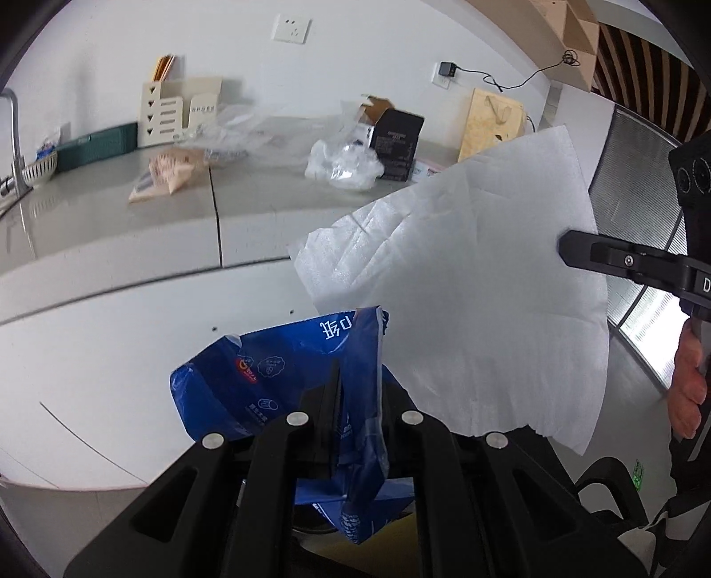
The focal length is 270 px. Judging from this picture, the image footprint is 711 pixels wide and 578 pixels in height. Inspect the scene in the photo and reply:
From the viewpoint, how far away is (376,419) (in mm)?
80

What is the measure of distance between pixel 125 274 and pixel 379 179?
0.35m

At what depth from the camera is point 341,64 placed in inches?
23.86

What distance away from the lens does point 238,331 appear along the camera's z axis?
0.30 meters

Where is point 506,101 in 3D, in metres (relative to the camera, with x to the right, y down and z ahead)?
(0.578, -0.744, 0.725)

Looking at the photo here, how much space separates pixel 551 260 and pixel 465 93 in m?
1.16

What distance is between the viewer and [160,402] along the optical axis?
32.0 cm

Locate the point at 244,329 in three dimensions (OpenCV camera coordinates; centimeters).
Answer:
(-13.1, 4.0, 30.5)

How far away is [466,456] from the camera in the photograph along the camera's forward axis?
6.7cm

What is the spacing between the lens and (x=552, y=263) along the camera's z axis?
12.6 centimetres

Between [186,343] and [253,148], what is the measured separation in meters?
0.33

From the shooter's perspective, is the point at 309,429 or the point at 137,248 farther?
the point at 137,248

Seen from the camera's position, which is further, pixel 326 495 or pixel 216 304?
pixel 216 304

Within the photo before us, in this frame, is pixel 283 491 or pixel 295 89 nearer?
pixel 283 491

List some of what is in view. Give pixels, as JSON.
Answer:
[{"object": "sheet", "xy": [466, 284]}, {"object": "crumpled blue plastic wrapper", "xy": [285, 378]}]

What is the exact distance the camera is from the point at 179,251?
7.76 inches

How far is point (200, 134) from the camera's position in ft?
1.38

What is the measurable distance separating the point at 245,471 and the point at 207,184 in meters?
0.29
